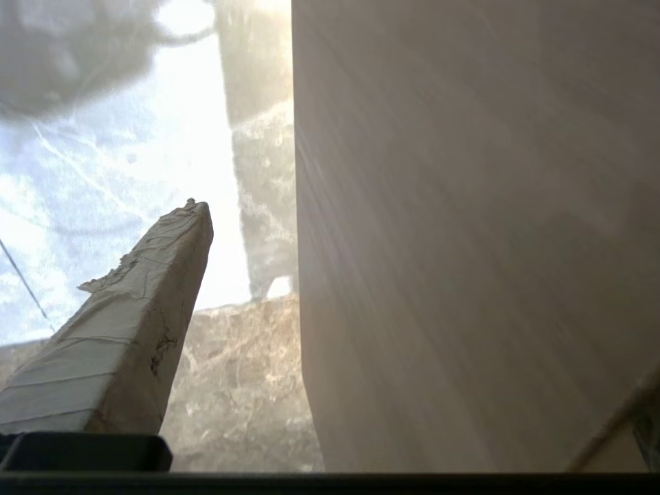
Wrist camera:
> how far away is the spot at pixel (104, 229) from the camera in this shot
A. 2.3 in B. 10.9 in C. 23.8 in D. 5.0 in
C
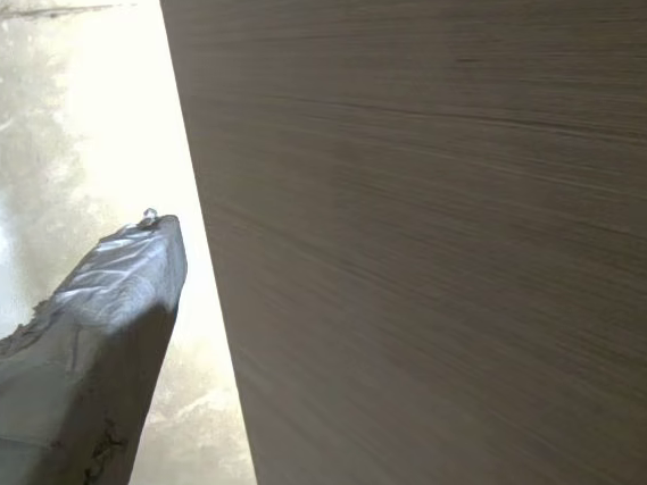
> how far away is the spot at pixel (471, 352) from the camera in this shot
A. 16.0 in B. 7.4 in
B
